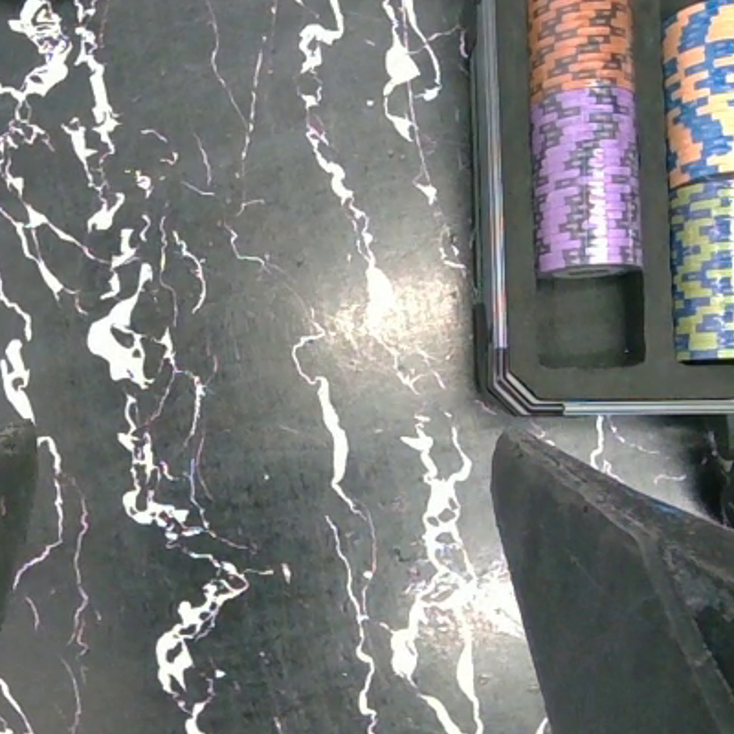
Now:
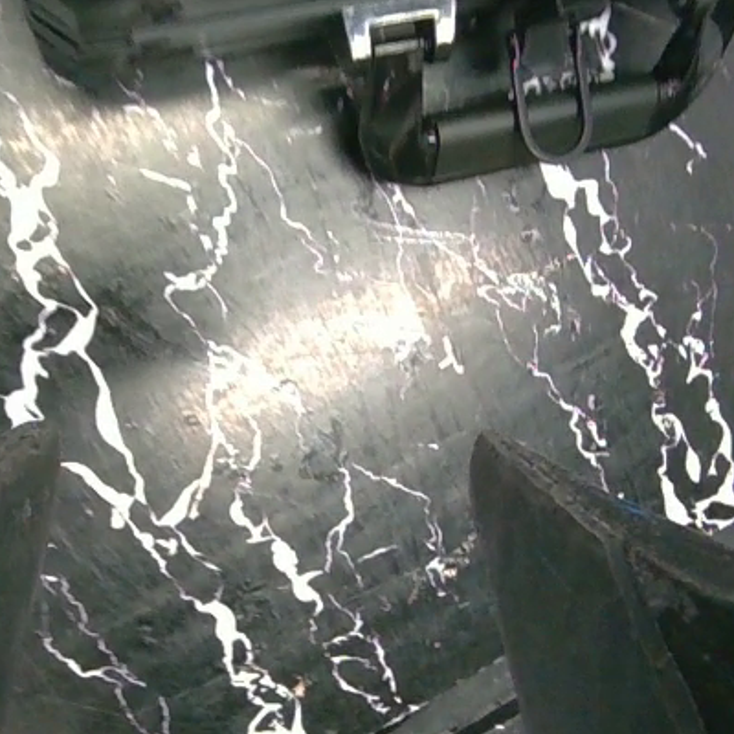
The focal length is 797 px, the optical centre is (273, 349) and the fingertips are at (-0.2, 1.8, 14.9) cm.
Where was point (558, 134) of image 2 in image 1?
out of view
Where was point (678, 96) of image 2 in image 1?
out of view
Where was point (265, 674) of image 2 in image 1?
out of view
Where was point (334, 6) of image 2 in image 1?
[717, 411]
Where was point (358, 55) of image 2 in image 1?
out of view
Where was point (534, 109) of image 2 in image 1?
out of view
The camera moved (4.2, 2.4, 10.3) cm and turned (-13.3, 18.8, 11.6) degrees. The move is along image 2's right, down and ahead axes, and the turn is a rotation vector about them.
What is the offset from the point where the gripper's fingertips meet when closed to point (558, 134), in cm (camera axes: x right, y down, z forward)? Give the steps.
Same point in image 1: out of view, so can't triangulate
Estimated depth ≈ 28.2 cm
Right of the camera = (x − centre x) × depth ÷ focal length = (558 − 273) × 28.2 ÷ 797 = 10.1 cm
Down from the camera = (y − centre y) × depth ÷ focal length = (134 − 349) × 28.2 ÷ 797 = -7.6 cm
Offset = (right, down, depth) − fingertips = (10.1, -7.6, 28.2) − (-0.2, 1.8, 14.9) = (10.3, -9.4, 13.3) cm
Would closing now pinch that exact spot? no
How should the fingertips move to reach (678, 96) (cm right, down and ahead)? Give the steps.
Same point in image 1: out of view, so can't triangulate
Estimated depth ≈ 29.1 cm
Right of the camera = (x − centre x) × depth ÷ focal length = (678 − 273) × 29.1 ÷ 797 = 14.8 cm
Down from the camera = (y − centre y) × depth ÷ focal length = (96 − 349) × 29.1 ÷ 797 = -9.2 cm
Offset = (right, down, depth) − fingertips = (14.8, -9.2, 29.1) − (-0.2, 1.8, 14.9) = (15.0, -11.0, 14.2) cm
Would closing now pinch that exact spot? no
